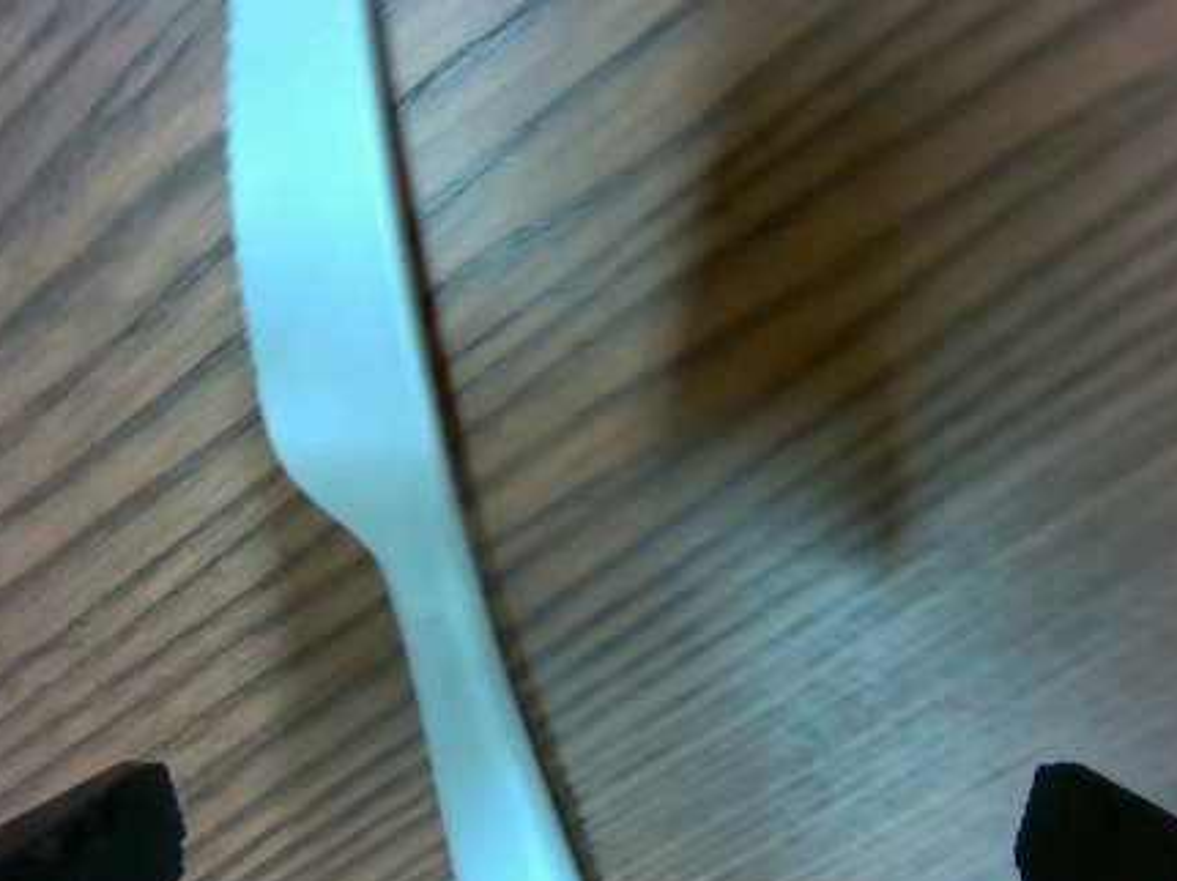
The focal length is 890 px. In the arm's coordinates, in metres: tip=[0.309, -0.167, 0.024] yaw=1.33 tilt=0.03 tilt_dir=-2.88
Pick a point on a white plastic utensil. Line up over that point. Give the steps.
White plastic utensil: at (335, 329)
Going straight down, the gripper lands at: (589, 641)
Offset right in the image ≈ -0.032 m
Offset up in the image ≈ 0.045 m
Image right, in the arm's axes = (cos(yaw), sin(yaw)) = (cos(1.33), sin(1.33)) = (0.238, 0.971)
Image up, in the arm's axes = (-sin(yaw), cos(yaw)) = (-0.971, 0.238)
Move = offset right × image right + offset up × image up = -0.032 × (0.238, 0.971) + 0.045 × (-0.971, 0.238) = (-0.051, -0.020) m
Goal = tip + move = (0.309, -0.167) + (-0.051, -0.020) = (0.258, -0.187) m
Length of the move = √((-0.051)² + (-0.020)²) = 0.055 m
Lined up before the move (within 0.02 m)? 0.055 ≥ 0.02, so no
